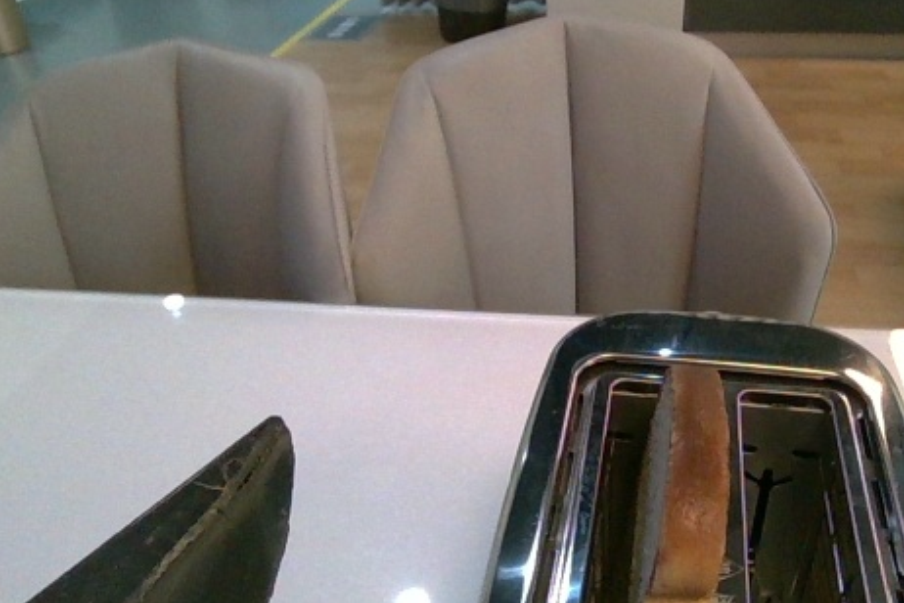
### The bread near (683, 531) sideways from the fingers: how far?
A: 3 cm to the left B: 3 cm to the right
B: 3 cm to the right

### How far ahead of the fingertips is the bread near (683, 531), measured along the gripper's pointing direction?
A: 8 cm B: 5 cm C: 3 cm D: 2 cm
A: 8 cm

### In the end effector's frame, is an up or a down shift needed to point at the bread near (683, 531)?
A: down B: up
A: down

